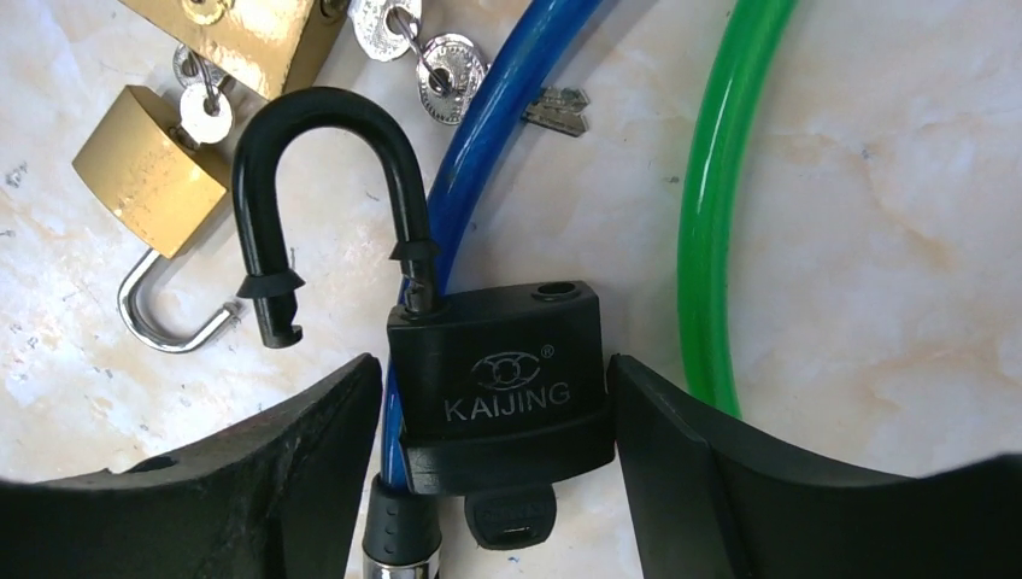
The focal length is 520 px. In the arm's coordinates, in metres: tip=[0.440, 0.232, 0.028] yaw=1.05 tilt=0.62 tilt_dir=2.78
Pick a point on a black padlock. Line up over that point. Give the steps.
Black padlock: pixel (498, 358)
Spot straight below the gripper: (497, 365)
Gap right in the image ≈ 0.003 m
Gap up in the image ≈ 0.011 m
Image right, in the arm's axes = (cos(yaw), sin(yaw)) = (cos(1.05), sin(1.05)) = (0.498, 0.867)
Image up, in the arm's axes = (-sin(yaw), cos(yaw)) = (-0.867, 0.498)
Move = gap right · image right + gap up · image up = 0.003 · (0.498, 0.867) + 0.011 · (-0.867, 0.498) = (-0.008, 0.008) m
Target = tip + move = (0.440, 0.232) + (-0.008, 0.008) = (0.432, 0.240) m
Length of the move = √((-0.008)² + 0.008²) = 0.011 m
Lined up before moving (within 0.02 m)? 0.011 < 0.02, so yes
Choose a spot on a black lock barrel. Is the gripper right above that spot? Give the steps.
Black lock barrel: pixel (317, 107)
Spot straight below the gripper: (497, 365)
Gap right in the image ≈ -0.032 m
Gap up in the image ≈ 0.067 m
Image right, in the arm's axes = (cos(yaw), sin(yaw)) = (cos(1.05), sin(1.05)) = (0.498, 0.867)
Image up, in the arm's axes = (-sin(yaw), cos(yaw)) = (-0.867, 0.498)
Move = gap right · image right + gap up · image up = -0.032 · (0.498, 0.867) + 0.067 · (-0.867, 0.498) = (-0.074, 0.006) m
Target = tip + move = (0.440, 0.232) + (-0.074, 0.006) = (0.366, 0.238) m
Length of the move = √((-0.074)² + 0.006²) = 0.074 m
Lined up (within 0.02 m)? 0.074 ≥ 0.02, so no
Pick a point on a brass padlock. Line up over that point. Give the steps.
Brass padlock: pixel (264, 39)
Spot straight below the gripper: (497, 365)
Gap right in the image ≈ -0.054 m
Gap up in the image ≈ 0.083 m
Image right, in the arm's axes = (cos(yaw), sin(yaw)) = (cos(1.05), sin(1.05)) = (0.498, 0.867)
Image up, in the arm's axes = (-sin(yaw), cos(yaw)) = (-0.867, 0.498)
Move = gap right · image right + gap up · image up = -0.054 · (0.498, 0.867) + 0.083 · (-0.867, 0.498) = (-0.099, -0.005) m
Target = tip + move = (0.440, 0.232) + (-0.099, -0.005) = (0.341, 0.227) m
Length of the move = √((-0.099)² + (-0.005)²) = 0.099 m
Lined up before moving (within 0.02 m)? 0.099 ≥ 0.02, so no
